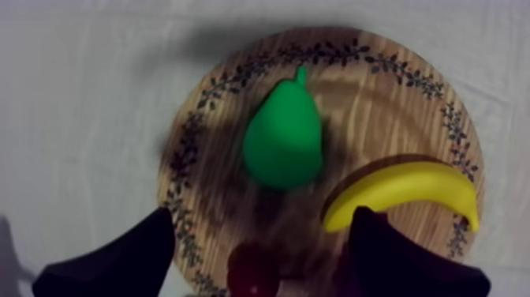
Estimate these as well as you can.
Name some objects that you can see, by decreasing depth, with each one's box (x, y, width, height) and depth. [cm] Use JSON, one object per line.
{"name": "round wooden plate", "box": [158, 28, 325, 268], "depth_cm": 25.3}
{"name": "red toy fruit", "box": [227, 243, 53, 54], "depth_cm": 24.1}
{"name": "yellow toy banana", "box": [323, 162, 156, 70], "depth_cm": 22.6}
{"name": "green toy pear", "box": [243, 67, 80, 123], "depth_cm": 21.5}

